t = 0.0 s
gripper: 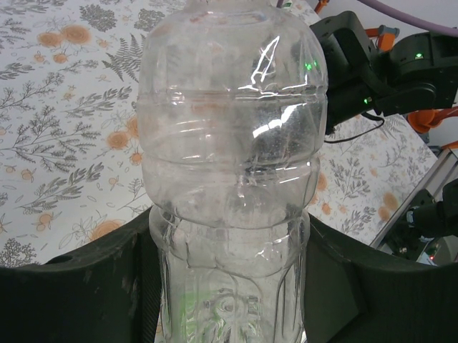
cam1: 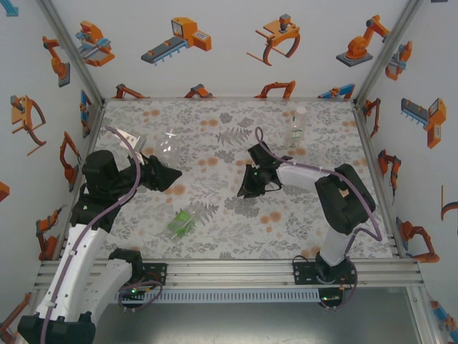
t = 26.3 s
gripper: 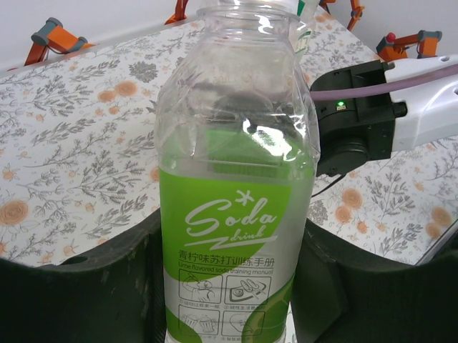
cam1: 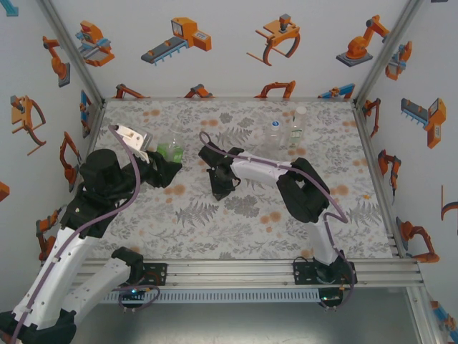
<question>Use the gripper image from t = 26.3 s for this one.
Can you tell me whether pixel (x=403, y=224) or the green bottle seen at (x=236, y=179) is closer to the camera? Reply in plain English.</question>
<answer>That would be the green bottle seen at (x=236, y=179).</answer>
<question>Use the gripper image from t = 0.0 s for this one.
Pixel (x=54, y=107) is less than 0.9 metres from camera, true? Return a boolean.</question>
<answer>true</answer>
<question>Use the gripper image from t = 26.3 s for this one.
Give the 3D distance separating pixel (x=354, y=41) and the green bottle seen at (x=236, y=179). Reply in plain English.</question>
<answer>About 0.831 metres.</answer>
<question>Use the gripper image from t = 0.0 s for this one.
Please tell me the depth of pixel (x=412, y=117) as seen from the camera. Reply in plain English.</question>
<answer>Looks like 0.774 metres.</answer>
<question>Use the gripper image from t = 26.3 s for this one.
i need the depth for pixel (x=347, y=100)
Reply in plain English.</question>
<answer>It's roughly 0.231 metres from the lens.</answer>
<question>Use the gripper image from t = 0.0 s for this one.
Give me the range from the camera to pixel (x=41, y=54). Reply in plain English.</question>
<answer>About 0.419 metres.</answer>
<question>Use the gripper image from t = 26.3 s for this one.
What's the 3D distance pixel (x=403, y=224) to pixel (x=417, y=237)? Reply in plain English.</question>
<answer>About 0.031 metres apart.</answer>
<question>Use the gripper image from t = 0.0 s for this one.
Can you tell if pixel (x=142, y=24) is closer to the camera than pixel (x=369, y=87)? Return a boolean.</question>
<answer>false</answer>
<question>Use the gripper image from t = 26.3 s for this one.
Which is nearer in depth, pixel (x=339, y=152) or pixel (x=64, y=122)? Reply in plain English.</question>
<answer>The nearer one is pixel (x=339, y=152).</answer>
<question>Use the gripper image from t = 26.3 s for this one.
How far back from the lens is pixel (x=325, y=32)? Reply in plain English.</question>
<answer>That's 0.751 metres.</answer>
